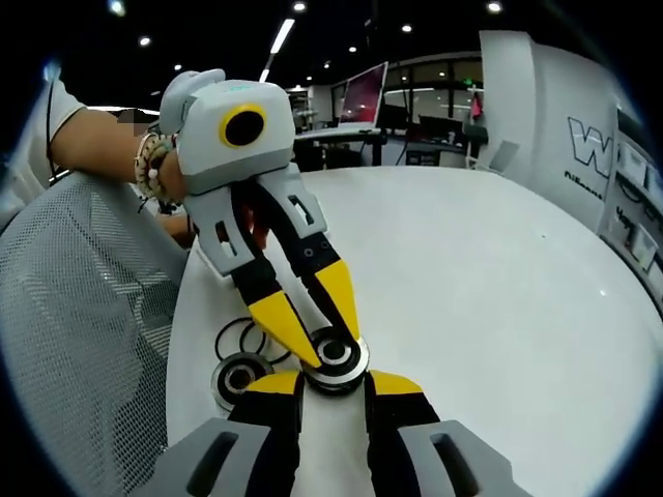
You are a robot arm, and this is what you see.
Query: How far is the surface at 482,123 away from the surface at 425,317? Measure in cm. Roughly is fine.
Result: 258
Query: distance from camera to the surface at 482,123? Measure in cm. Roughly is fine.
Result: 158
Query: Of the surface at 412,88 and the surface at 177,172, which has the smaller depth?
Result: surface at 177,172
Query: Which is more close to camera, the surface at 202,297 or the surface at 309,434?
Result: surface at 309,434
